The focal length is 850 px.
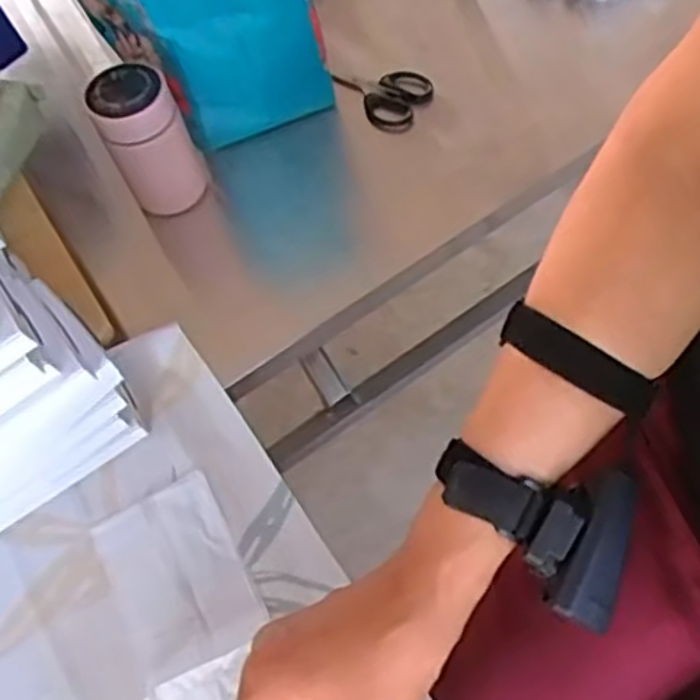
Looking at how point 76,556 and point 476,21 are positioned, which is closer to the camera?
point 76,556

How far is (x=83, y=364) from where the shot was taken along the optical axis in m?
0.53

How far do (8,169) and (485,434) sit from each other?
0.51m

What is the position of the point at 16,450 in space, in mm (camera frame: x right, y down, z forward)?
(-194, 56, 535)

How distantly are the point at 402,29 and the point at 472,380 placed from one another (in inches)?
19.75

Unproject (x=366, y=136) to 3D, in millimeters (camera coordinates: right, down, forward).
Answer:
(17, -204, 789)

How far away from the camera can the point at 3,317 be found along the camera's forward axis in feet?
1.53

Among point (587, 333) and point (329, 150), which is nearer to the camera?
point (587, 333)

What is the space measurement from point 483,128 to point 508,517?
1.580 feet

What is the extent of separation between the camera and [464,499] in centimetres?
37.3

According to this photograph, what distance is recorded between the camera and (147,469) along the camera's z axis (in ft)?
1.96

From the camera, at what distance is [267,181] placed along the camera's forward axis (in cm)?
79.6

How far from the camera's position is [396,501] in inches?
43.84

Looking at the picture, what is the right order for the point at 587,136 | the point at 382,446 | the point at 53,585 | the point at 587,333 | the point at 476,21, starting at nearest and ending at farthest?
the point at 587,333 < the point at 53,585 < the point at 587,136 < the point at 476,21 < the point at 382,446

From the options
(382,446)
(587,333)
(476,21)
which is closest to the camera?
(587,333)

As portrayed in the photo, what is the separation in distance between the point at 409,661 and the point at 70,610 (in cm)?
27.2

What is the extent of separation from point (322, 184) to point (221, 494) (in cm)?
32.8

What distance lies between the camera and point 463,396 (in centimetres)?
116.1

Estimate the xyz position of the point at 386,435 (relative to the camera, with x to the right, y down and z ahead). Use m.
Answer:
(0.052, 0.108, 1.123)

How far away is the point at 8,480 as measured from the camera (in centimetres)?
55.3

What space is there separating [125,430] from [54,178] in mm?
315

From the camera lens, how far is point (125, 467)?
0.60 m
